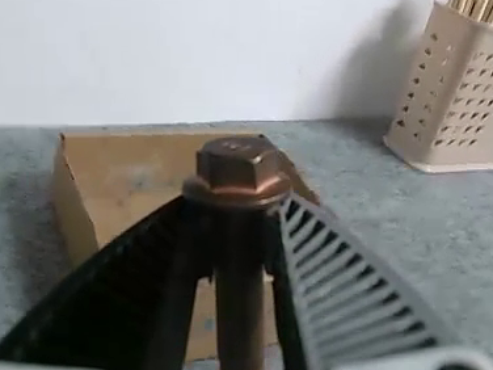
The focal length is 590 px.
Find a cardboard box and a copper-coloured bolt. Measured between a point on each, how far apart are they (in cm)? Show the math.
Cardboard box: pixel (113, 177), depth ≈ 42.0 cm
Copper-coloured bolt: pixel (237, 168), depth ≈ 11.7 cm
Difference across the image ≈ 10.6 cm
Depth difference = 42.0 − 11.7 = 30.3 cm
Straight-line distance = √(difference across the image² + depth difference²) = √(10.6² + 30.3²) = 32.1 cm
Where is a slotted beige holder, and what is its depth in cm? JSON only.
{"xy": [476, 83], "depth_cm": 58.2}
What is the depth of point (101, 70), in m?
0.51
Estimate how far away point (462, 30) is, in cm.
56.4
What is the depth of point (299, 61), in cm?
61.4
